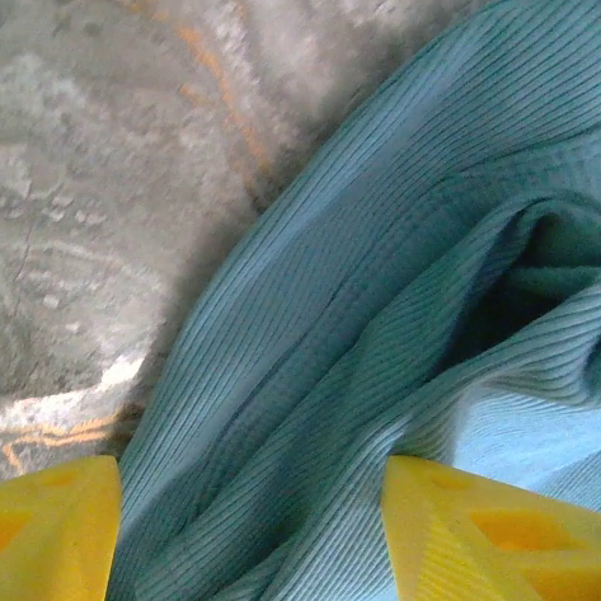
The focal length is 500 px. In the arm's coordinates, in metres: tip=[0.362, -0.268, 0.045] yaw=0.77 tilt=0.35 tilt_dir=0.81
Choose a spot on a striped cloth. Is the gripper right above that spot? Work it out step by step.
Striped cloth: pixel (433, 296)
Where the gripper would land: (221, 424)
Error right in the image ~ 0.043 m
Error up in the image ~ 0.028 m
Image right, in the arm's axes = (cos(yaw), sin(yaw)) = (cos(0.77), sin(0.77)) = (0.718, 0.696)
Image up, in the arm's axes = (-sin(yaw), cos(yaw)) = (-0.696, 0.718)
Move = error right * image right + error up * image up = 0.043 * (0.718, 0.696) + 0.028 * (-0.696, 0.718) = (0.011, 0.050) m
Target = tip + move = (0.362, -0.268) + (0.011, 0.050) = (0.373, -0.218) m
Distance to move = sqrt(0.011**2 + 0.050**2) = 0.051 m
Lined up (within 0.02 m)? 0.051 >= 0.02, so no
